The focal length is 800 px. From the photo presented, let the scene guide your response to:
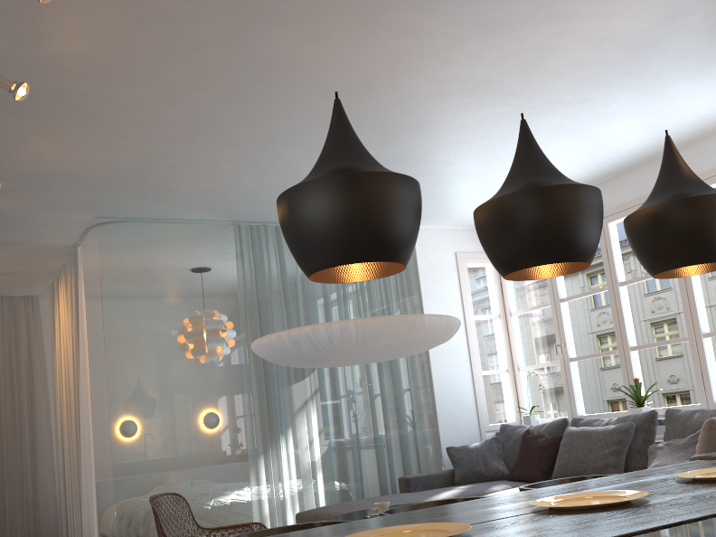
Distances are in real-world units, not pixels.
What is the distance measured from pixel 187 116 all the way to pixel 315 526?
8.26ft

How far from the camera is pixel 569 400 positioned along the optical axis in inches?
276

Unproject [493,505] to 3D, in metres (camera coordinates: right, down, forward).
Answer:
(0.46, 0.80, 2.67)

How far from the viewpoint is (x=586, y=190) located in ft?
8.06

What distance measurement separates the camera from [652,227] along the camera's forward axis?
2837mm

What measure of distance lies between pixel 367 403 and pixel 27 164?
11.1 feet

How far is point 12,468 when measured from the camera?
809cm

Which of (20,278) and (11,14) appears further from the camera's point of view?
(20,278)

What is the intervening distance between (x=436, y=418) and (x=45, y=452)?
13.6ft

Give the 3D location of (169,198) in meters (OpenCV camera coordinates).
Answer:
(-1.38, -0.51, 5.84)

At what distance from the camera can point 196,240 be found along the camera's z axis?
6.42 meters

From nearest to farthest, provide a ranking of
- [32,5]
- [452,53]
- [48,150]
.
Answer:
[32,5] → [452,53] → [48,150]

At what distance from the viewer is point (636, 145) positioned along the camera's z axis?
590 cm

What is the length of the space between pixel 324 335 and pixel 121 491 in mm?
2067

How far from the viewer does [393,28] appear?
3.76 meters

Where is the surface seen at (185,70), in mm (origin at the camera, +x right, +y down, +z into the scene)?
(-840, -961, 3927)

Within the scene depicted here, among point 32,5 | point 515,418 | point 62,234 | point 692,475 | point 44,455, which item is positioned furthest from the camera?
point 44,455

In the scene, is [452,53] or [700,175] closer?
[452,53]

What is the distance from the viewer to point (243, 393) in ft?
20.7

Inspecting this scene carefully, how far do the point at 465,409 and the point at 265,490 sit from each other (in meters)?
2.08

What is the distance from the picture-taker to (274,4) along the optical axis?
344 centimetres

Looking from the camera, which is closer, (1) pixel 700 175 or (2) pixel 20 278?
(1) pixel 700 175

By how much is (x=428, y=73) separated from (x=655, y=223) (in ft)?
6.01
